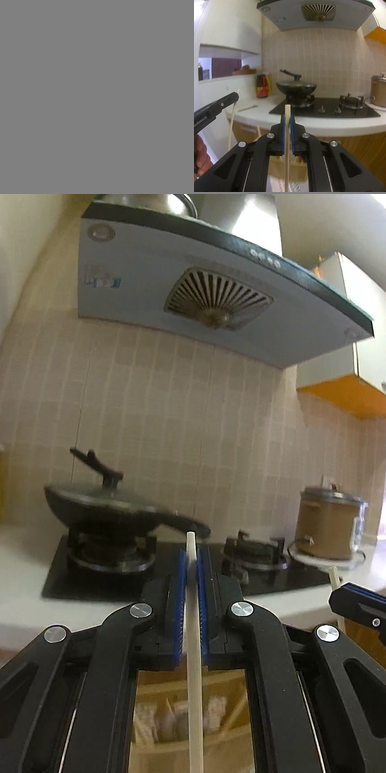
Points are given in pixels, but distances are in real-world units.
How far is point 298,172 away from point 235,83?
2.420ft

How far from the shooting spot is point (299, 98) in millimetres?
670

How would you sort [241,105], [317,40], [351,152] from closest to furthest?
[351,152] → [241,105] → [317,40]

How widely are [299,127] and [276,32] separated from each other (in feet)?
3.676

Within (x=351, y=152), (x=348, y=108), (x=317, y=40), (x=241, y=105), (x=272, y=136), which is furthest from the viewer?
(x=317, y=40)

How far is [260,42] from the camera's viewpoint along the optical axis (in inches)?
36.74

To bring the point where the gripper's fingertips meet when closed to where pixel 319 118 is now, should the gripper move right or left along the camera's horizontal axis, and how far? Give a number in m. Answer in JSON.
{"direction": "right", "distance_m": 0.153}

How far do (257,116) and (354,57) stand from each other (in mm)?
1033

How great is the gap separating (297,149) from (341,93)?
0.947 m

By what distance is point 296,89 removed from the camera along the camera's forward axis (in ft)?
1.802

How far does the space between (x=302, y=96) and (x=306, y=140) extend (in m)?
0.548

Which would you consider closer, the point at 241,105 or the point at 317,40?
the point at 241,105

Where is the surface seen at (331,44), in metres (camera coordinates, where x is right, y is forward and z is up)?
(0.432, 0.755, 0.528)

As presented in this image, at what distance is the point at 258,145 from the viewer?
64 mm

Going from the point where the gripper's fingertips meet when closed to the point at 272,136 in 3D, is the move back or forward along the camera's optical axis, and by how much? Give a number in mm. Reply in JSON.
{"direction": "back", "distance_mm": 53}

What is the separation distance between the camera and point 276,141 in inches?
2.93

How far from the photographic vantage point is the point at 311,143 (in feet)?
0.223

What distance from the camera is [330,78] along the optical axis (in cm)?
84.7

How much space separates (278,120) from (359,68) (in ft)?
3.071

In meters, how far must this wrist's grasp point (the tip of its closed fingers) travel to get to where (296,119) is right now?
0.343

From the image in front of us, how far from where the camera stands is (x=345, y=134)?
33.7cm

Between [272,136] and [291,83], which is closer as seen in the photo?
[272,136]

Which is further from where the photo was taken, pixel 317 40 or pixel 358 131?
pixel 317 40

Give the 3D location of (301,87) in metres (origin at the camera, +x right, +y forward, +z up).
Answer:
(0.068, 0.534, 0.051)

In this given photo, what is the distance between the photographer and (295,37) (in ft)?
2.748

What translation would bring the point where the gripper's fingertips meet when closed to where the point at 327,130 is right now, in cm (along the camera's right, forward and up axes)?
(17.1, 23.0, -11.8)

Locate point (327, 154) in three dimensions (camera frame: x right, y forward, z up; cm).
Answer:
(3.3, 6.3, -5.1)
